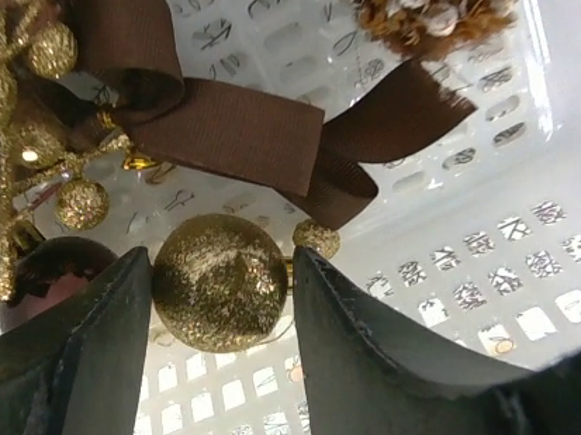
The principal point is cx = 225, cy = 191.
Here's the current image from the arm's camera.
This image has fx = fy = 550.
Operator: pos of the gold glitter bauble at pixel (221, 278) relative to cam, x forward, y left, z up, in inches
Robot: (5.2, 0.0, -0.8)
